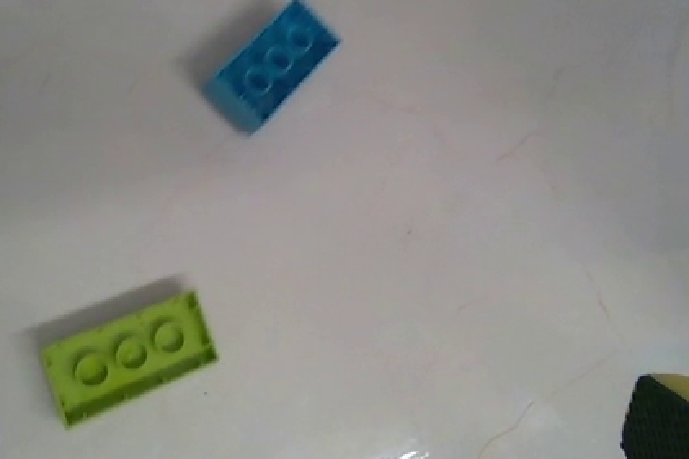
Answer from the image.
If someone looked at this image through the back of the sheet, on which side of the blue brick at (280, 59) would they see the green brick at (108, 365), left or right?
Right.
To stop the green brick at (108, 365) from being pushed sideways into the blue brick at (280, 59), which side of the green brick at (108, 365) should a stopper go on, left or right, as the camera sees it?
Right.
